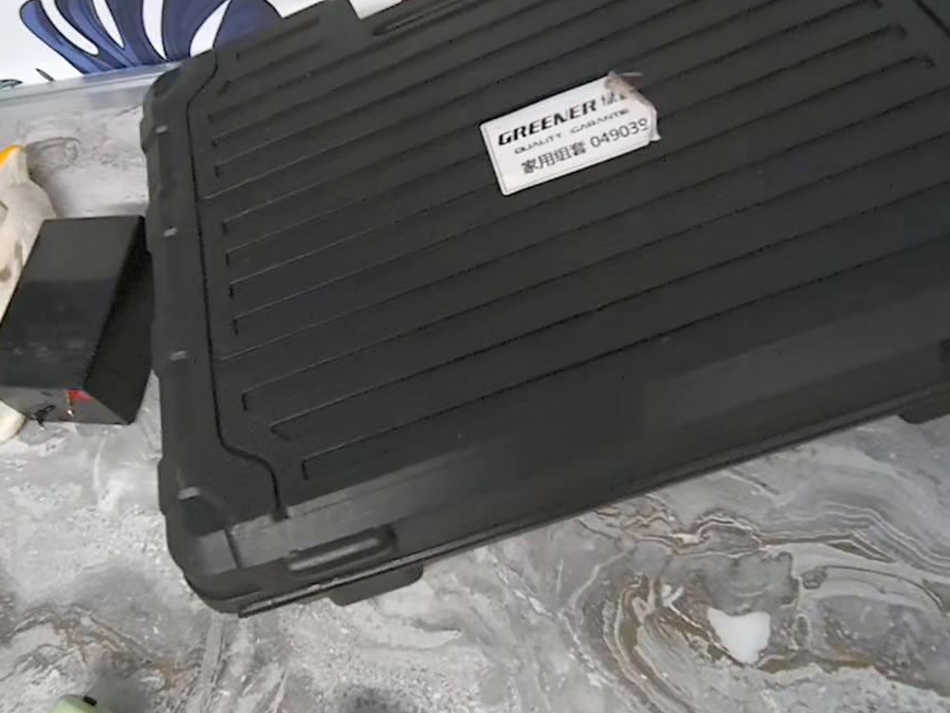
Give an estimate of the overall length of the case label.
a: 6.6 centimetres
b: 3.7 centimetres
a
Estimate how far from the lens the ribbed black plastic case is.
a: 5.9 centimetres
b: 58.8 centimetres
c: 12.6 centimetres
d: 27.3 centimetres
d
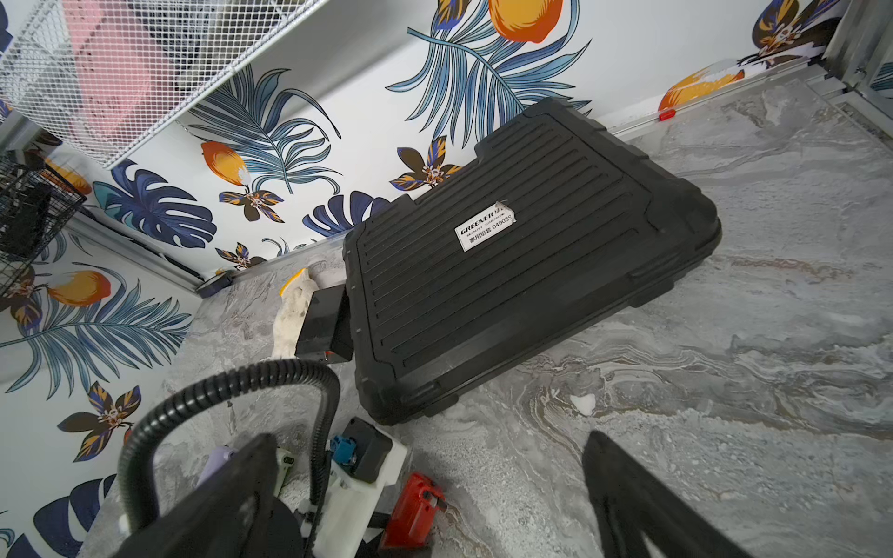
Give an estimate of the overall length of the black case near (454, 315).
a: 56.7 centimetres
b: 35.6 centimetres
b
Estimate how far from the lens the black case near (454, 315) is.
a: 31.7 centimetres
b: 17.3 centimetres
a
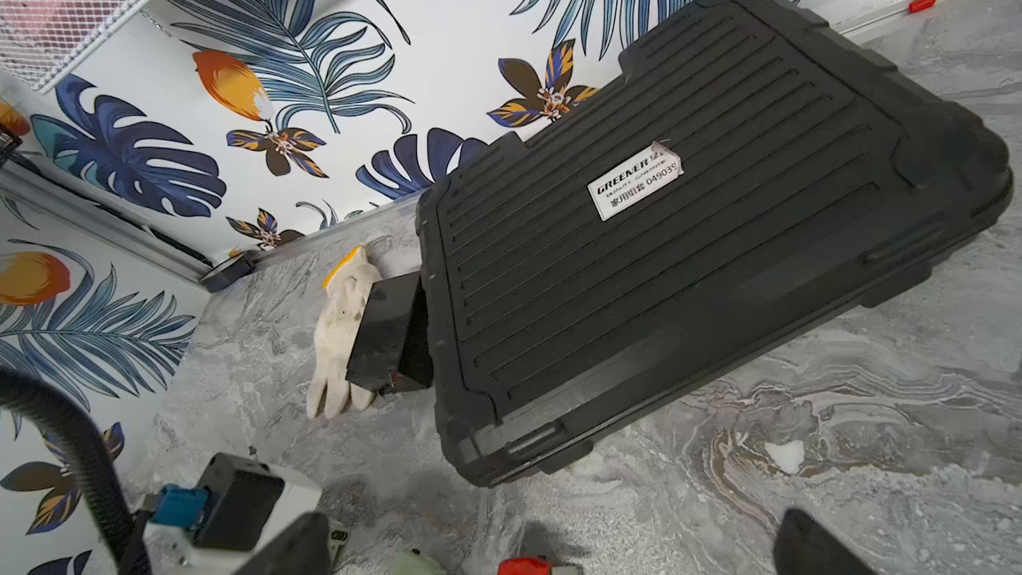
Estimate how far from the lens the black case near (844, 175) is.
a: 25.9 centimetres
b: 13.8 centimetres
a
